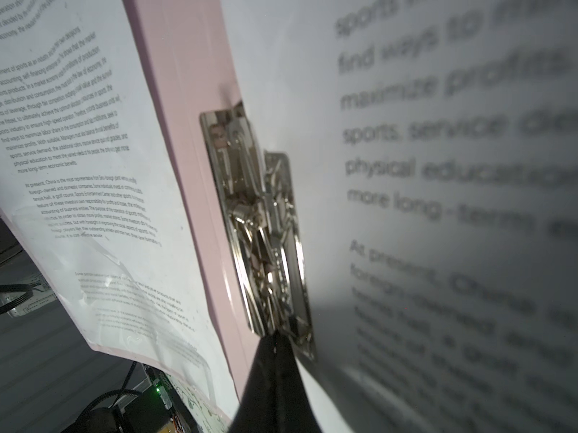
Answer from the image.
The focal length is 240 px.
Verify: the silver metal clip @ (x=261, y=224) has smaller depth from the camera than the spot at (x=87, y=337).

Yes.

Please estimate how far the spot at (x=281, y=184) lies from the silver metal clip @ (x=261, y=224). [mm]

Approximately 19 millimetres.

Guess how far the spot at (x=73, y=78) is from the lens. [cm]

Approximately 11.0 centimetres.

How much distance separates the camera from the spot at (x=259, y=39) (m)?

Approximately 0.052 metres.

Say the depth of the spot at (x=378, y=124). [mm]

Approximately 45 millimetres.

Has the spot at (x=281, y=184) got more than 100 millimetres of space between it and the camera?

No.

